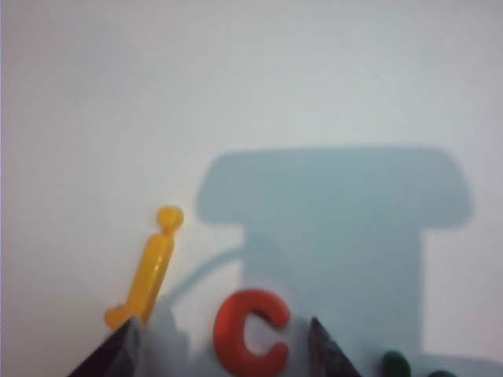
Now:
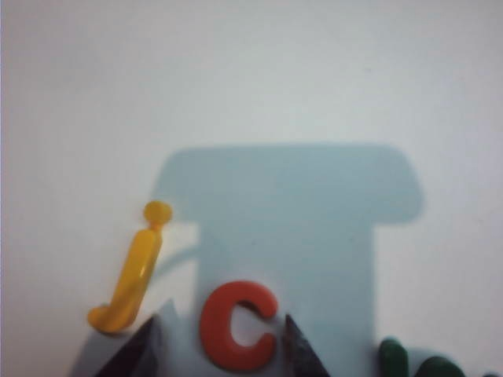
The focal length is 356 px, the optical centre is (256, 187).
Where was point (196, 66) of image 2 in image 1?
[220, 113]
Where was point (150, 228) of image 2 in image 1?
moved
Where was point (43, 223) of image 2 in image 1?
[89, 247]
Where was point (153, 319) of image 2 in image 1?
on the gripper
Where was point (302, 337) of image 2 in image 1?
on the gripper
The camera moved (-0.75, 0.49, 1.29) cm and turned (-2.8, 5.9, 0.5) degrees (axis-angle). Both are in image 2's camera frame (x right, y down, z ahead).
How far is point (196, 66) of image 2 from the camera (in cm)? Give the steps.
Match in image 1: (220, 113)
Lens distortion: small
Corrected for the turn = (220, 113) rotated by (2.8, -5.9, -0.5) degrees = (181, 94)
Shift in y = 94 - 66 = 28 px
Pixels from centre = 94 - 187 = -93 px
Depth = (focal length * move down - pixels from centre * move ahead) / shift = (356 * 0.49 - (-93) * 1.29) / 28 = (174.44 - (-119.97)) / 28 = 294.41 / 28 = 10.5 cm
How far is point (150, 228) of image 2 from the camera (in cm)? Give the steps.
Match in image 1: it moved, so can't triangulate
Estimated depth: about 10.1 cm
